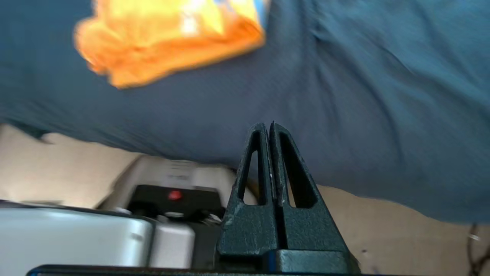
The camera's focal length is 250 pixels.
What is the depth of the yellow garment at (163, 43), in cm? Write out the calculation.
Actual span ≈ 29.3 cm
Opposite edges: (75, 43), (263, 43)
Span in pixels = 263 - 75 = 188 px
Depth = focal length · actual span / span in pixels = 250 · 29.3 / 188 = 39.0 cm
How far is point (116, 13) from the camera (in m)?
0.37
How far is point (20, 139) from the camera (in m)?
1.10
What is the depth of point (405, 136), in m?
0.31
